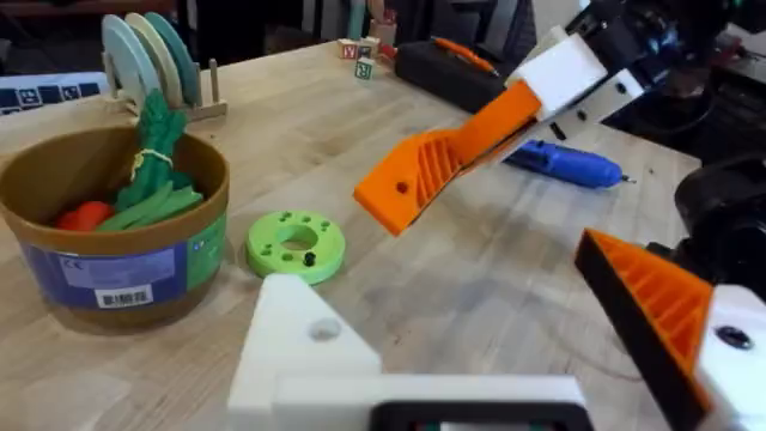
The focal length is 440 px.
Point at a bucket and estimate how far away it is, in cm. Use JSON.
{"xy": [126, 279], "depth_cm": 27.4}
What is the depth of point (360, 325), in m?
0.355
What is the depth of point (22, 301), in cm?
31.8
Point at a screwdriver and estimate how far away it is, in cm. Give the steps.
Location: (581, 168)
Endpoints: (567, 181), (575, 149)
Span in the image = √((575 - 567)² + (181 - 149)²) = 33 px
Actual span ≈ 4.5 cm
Distance = focal length × actual span / span in the image = 440 × 4.5 / 33 = 60.0 cm
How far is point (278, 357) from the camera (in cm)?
10.3
